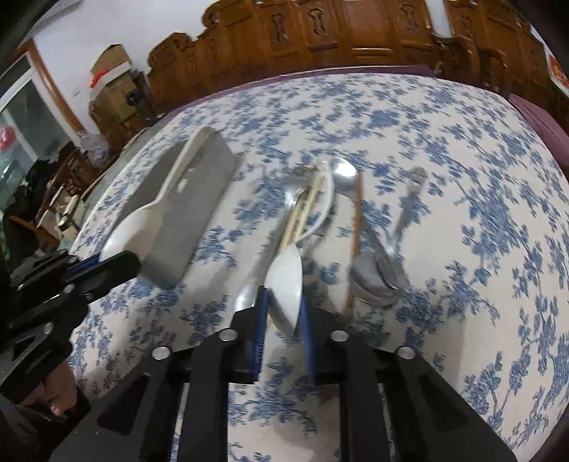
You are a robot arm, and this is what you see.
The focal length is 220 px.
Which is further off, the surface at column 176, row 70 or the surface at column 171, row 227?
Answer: the surface at column 176, row 70
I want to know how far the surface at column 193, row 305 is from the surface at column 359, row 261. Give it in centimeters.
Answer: around 15.0 cm
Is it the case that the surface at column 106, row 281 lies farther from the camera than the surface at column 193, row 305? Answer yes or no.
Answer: no
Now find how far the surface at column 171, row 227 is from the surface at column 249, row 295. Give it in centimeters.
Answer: around 9.9 cm
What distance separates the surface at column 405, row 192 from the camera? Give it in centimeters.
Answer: around 18.3 cm
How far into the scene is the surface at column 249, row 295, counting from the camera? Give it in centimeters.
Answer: around 17.3 cm
